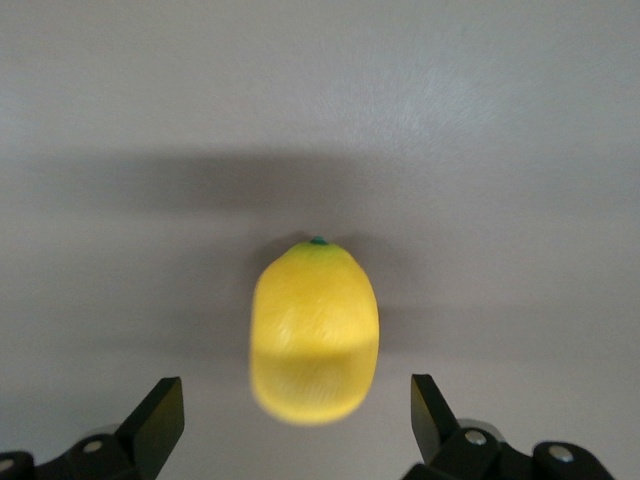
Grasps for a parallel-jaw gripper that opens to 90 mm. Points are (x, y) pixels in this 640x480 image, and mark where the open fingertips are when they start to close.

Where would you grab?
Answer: [[234, 317], [400, 323]]

